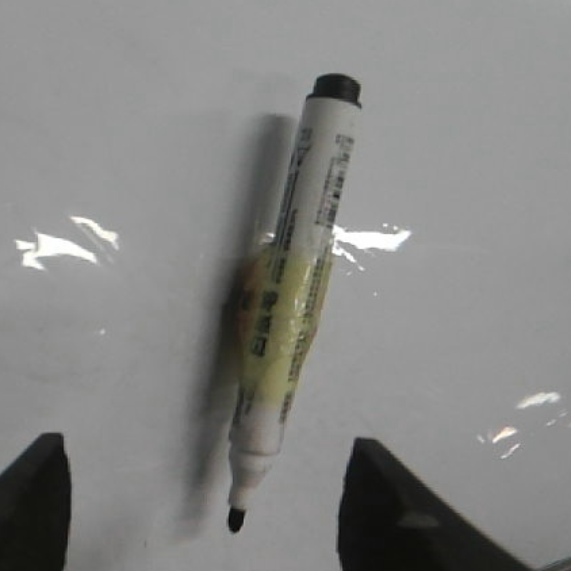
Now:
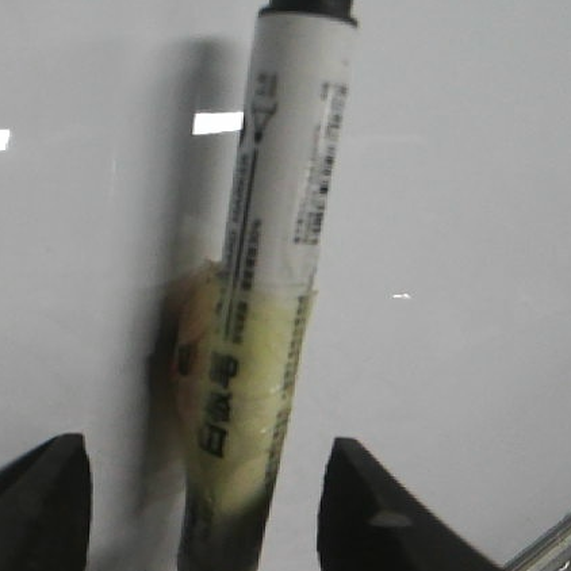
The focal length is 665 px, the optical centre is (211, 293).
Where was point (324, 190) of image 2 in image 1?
[336, 196]
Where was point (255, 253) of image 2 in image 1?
[292, 229]
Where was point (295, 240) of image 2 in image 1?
[316, 222]
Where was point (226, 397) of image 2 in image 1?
[268, 317]
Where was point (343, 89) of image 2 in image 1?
[349, 140]
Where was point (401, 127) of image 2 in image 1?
[405, 186]
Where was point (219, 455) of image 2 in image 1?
[261, 355]
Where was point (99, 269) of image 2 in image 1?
[199, 240]
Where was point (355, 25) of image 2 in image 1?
[360, 106]
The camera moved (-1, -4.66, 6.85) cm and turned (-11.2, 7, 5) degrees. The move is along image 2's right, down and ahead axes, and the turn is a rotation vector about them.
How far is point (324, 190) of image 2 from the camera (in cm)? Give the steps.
In image 1: (336, 196)
Lens distortion: small
With the camera's turn undone = (336, 196) rotated by (11.2, -7, -5) degrees = (242, 53)
Shift in y = 53 - 190 = -137 px
Pixels from centre = 53 - 293 = -240 px
Depth = (focal length × move down - pixels from centre × move ahead) / shift = (665 × (-4.66) - (-240) × 6.85) / (-137) = (-3098.9 - (-1644)) / (-137) = -1454.9 / (-137) = 10.6 cm
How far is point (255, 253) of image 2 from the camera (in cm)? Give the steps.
In image 1: (292, 229)
Lens distortion: small
With the camera's turn undone = (292, 229) rotated by (11.2, -7, -5) degrees = (200, 91)
Shift in y = 91 - 253 = -162 px
Pixels from centre = 91 - 293 = -202 px
Depth = (focal length × move down - pixels from centre × move ahead) / shift = (665 × (-4.66) - (-202) × 6.85) / (-162) = (-3098.9 - (-1383.7)) / (-162) = -1715.2 / (-162) = 10.6 cm
